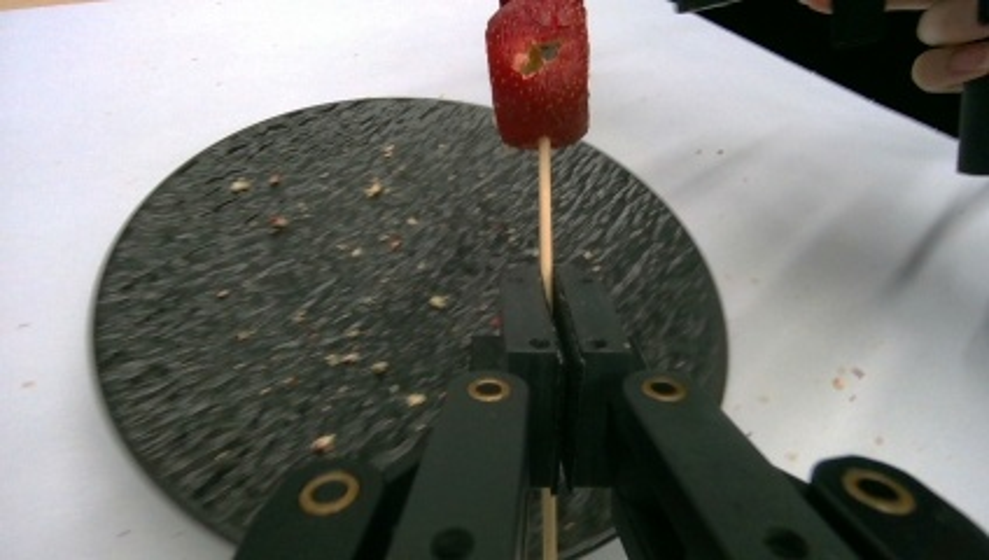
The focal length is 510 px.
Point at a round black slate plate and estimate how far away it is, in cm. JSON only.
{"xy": [344, 215], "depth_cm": 20.3}
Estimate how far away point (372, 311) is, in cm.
17.6
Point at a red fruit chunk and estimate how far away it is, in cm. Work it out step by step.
Pixel: (537, 29)
Edges: (491, 74), (586, 74)
Apparent size = 586 - 491 = 95 px
True size ≈ 1.9 cm
Depth = focal length * true size / apparent size = 510 * 1.9 / 95 = 10.2 cm
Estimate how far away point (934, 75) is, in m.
0.186
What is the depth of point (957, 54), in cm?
17.8
